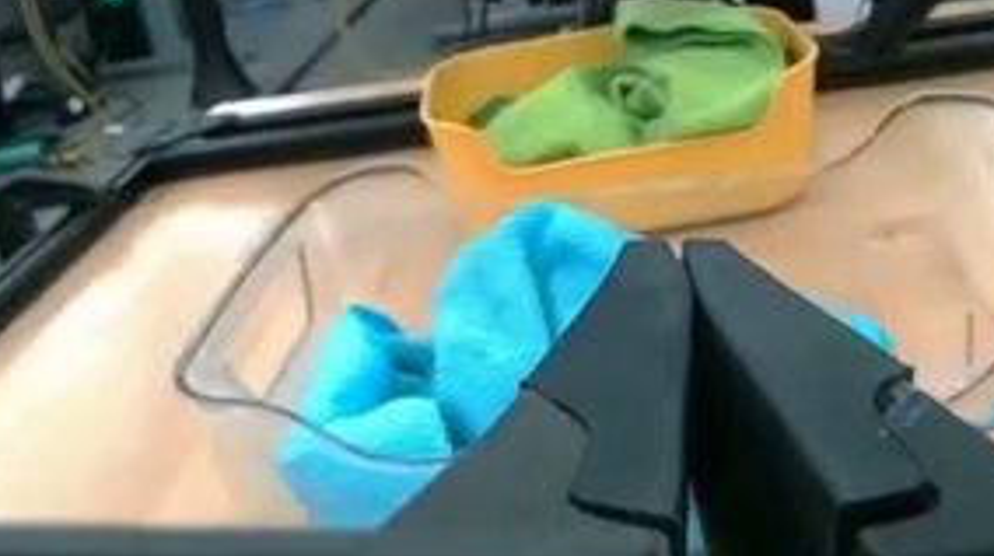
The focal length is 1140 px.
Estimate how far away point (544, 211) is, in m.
0.400
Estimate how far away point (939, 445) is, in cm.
6.6
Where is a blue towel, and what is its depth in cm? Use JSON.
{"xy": [341, 470], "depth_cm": 29.7}
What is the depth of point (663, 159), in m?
0.564
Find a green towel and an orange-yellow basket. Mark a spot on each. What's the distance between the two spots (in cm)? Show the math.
Green towel: at (691, 82), depth ≈ 57.6 cm
Orange-yellow basket: at (722, 176), depth ≈ 57.1 cm
Gap across the image ≈ 5.0 cm
Depth gap = 57.6 − 57.1 = 0.5 cm
Straight-line distance = √(gap across the image² + depth gap²) = √(5.0² + 0.5²) = 5.0 cm
